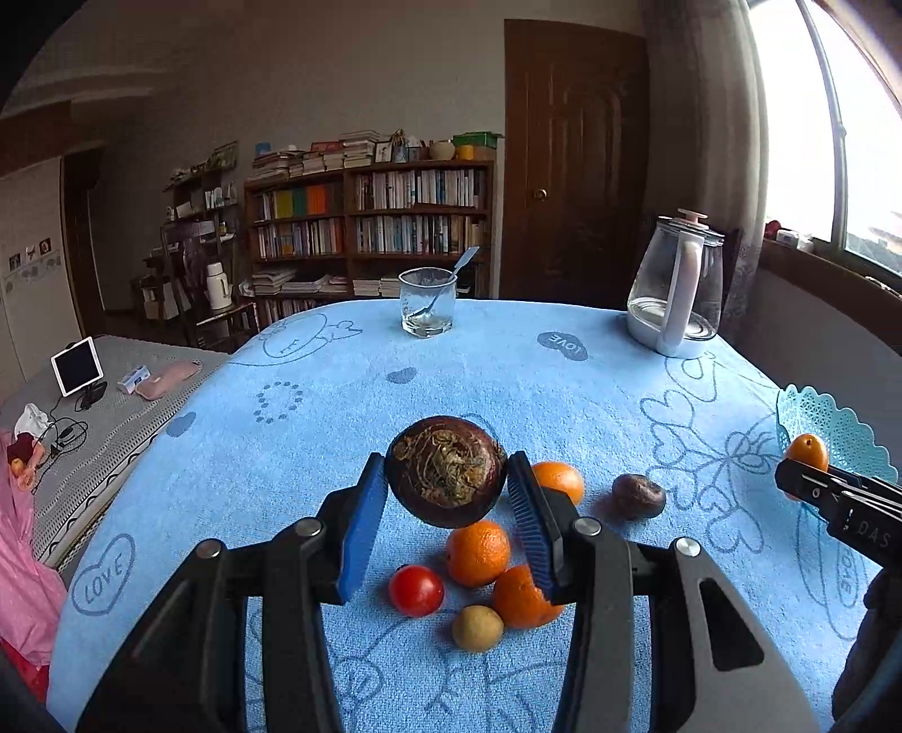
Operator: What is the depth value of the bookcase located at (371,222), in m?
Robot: 1.875 meters
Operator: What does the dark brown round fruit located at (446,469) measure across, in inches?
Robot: 1.6 inches
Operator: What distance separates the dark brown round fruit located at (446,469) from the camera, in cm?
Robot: 11.0 centimeters
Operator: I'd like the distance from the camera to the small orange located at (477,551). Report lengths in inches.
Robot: 6.4 inches
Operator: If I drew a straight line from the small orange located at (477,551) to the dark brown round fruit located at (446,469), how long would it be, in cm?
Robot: 8.3 centimeters
